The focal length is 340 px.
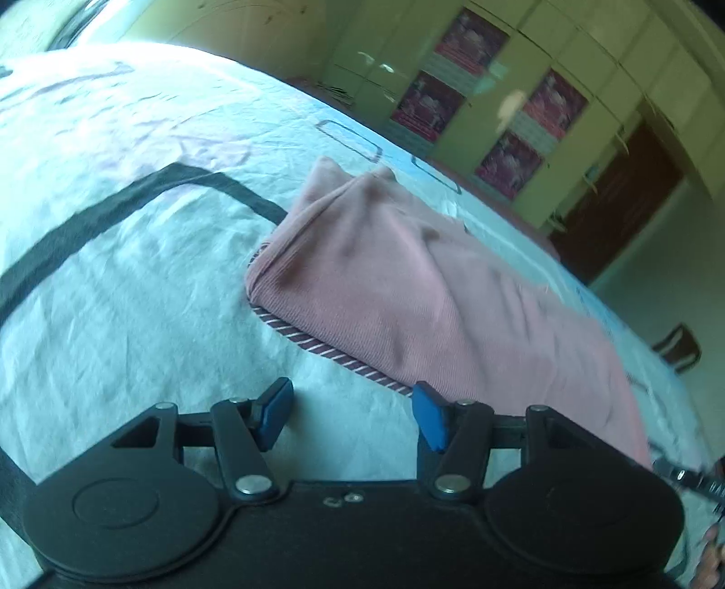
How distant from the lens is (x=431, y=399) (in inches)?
4.68

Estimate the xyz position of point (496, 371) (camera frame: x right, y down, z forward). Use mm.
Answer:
(112, 50, 245)

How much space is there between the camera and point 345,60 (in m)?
2.066

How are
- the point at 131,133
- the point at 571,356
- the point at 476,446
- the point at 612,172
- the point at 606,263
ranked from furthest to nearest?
the point at 606,263 > the point at 612,172 > the point at 571,356 > the point at 131,133 > the point at 476,446

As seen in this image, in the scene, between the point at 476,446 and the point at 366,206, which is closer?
the point at 476,446

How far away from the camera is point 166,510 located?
0.151 ft

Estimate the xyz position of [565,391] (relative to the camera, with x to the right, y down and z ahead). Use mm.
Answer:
(214, 85, 285)

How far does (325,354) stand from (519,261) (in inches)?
16.88

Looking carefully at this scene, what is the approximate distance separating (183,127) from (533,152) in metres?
2.687

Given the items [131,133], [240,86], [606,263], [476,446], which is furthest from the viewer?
[606,263]

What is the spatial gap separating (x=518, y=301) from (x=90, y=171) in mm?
421

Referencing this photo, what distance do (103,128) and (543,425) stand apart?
35.4 centimetres

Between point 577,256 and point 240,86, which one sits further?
point 577,256

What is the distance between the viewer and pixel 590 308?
581 millimetres

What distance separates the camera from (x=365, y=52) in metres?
1.990

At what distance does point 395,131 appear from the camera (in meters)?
2.360

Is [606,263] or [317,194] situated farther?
[606,263]

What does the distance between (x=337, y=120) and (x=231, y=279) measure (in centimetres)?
45.7

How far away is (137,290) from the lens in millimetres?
145

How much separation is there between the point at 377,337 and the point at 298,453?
3.59 inches

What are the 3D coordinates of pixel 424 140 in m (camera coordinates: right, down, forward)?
(0.548, -1.304, 2.357)

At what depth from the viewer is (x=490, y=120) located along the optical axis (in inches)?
83.30

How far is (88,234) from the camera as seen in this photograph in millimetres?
144
